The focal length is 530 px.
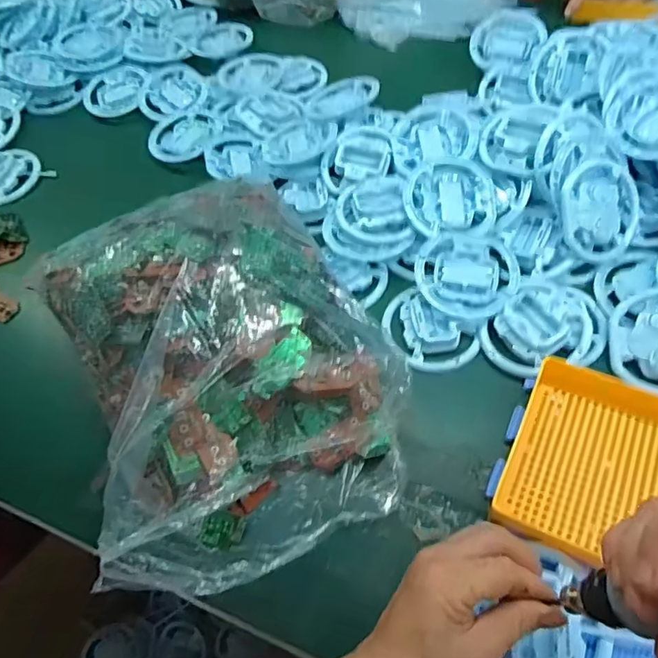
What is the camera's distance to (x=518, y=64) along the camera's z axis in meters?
0.72

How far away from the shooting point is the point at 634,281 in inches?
21.14

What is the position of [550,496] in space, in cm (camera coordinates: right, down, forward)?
(18.2, 13.8, 42.4)

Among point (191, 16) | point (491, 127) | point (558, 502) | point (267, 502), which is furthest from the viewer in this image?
point (191, 16)

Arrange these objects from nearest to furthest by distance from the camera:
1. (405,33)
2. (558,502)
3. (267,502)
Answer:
(558,502) < (267,502) < (405,33)

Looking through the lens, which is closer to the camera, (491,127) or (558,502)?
(558,502)

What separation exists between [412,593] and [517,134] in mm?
492

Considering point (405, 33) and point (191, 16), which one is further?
point (191, 16)

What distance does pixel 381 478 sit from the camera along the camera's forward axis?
18.17 inches

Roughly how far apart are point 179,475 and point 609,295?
0.45 m

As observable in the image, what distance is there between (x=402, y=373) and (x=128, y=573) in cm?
25.3

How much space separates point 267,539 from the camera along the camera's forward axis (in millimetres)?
448

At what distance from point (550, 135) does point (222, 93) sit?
514 millimetres

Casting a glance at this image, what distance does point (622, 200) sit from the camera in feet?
1.84

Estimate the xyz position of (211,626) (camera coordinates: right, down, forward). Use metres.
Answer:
(-0.223, 0.569, 1.027)

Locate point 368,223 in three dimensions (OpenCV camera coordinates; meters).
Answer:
(0.045, -0.119, 0.589)

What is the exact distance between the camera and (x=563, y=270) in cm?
54.9

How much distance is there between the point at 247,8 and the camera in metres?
1.01

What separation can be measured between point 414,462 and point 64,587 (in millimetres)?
751

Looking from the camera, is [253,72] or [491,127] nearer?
[491,127]

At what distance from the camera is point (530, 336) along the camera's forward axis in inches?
19.42

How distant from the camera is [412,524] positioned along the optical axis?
44.2cm

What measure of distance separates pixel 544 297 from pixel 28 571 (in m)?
0.87
